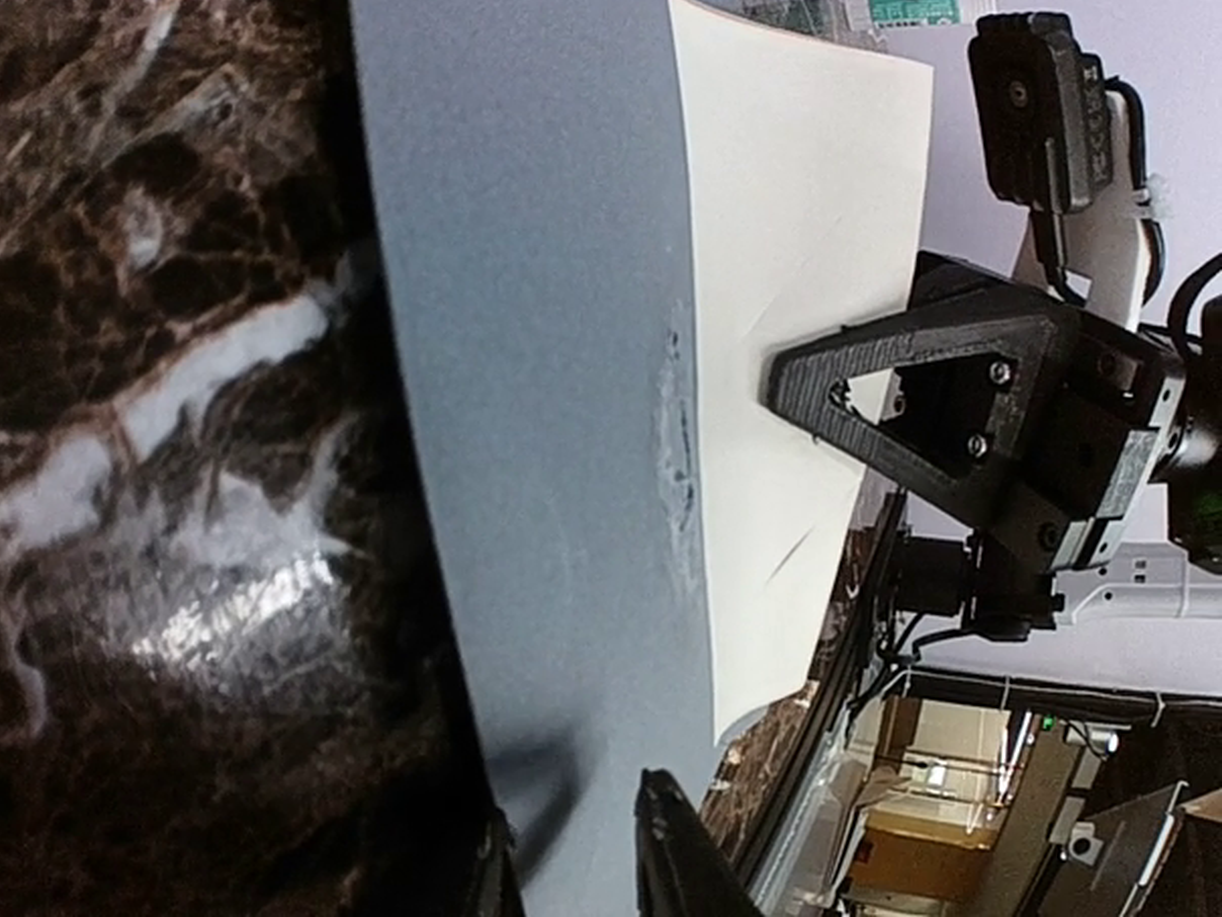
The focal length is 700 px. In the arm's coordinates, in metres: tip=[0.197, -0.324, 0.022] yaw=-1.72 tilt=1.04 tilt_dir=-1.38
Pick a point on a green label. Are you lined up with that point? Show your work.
Green label: at (931, 5)
Going straight down, the gripper lands at: (527, 786)
Offset right in the image ≈ 0.315 m
Offset up in the image ≈ 0.259 m
Image right, in the arm's axes = (cos(yaw), sin(yaw)) = (cos(-1.72), sin(-1.72)) = (-0.149, -0.989)
Image up, in the arm's axes = (-sin(yaw), cos(yaw)) = (0.989, -0.149)
Move = offset right · image right + offset up · image up = 0.315 · (-0.149, -0.989) + 0.259 · (0.989, -0.149) = (0.209, -0.350) m
Target = tip + move = (0.197, -0.324) + (0.209, -0.350) = (0.406, -0.674) m
Distance to move = √(0.209² + (-0.350)²) = 0.408 m
Lined up (within 0.02 m)? 0.408 ≥ 0.02, so no
